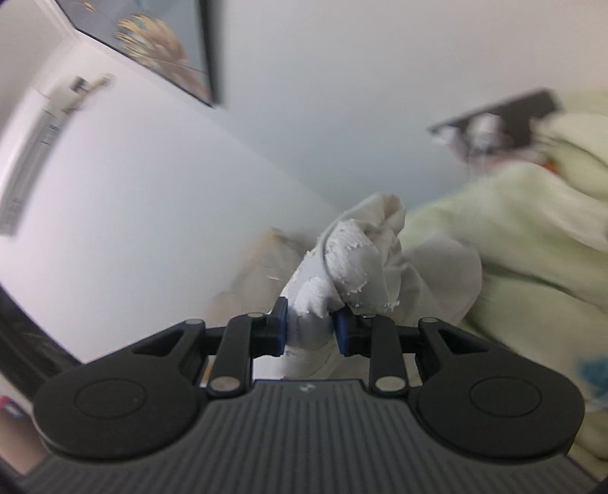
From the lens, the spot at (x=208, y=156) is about 1257 mm away.
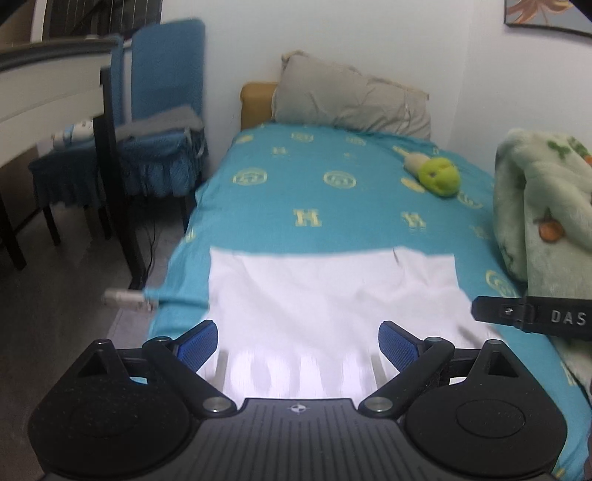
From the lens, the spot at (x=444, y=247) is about 432 mm away.
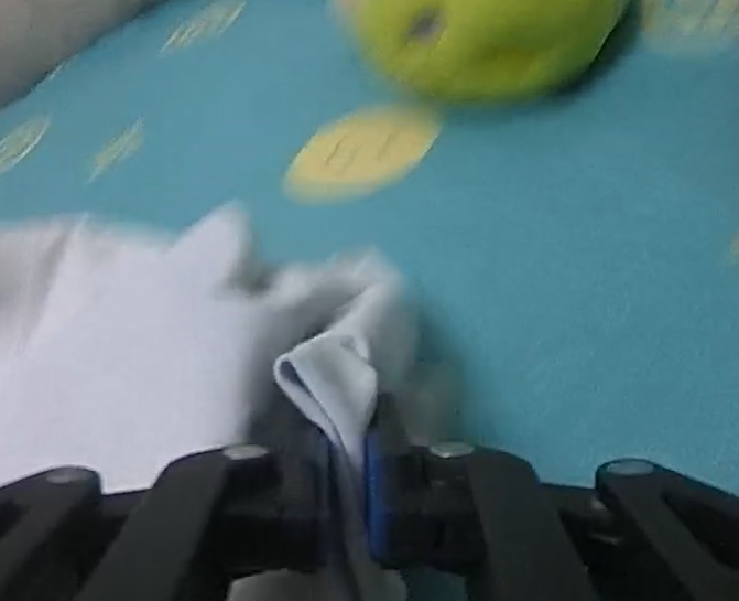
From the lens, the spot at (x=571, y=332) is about 245 mm away.
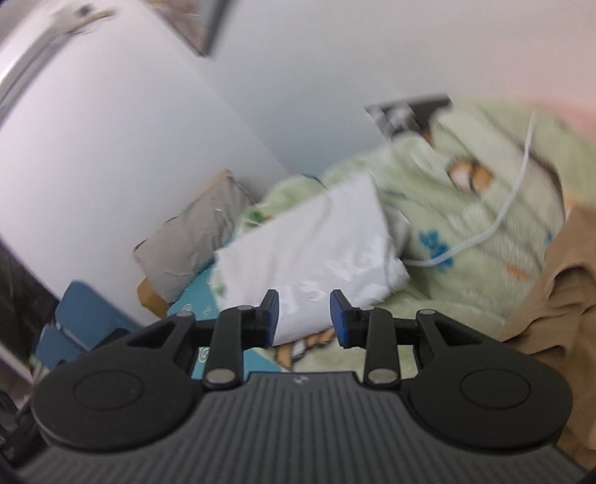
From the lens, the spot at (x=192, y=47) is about 974 mm away.
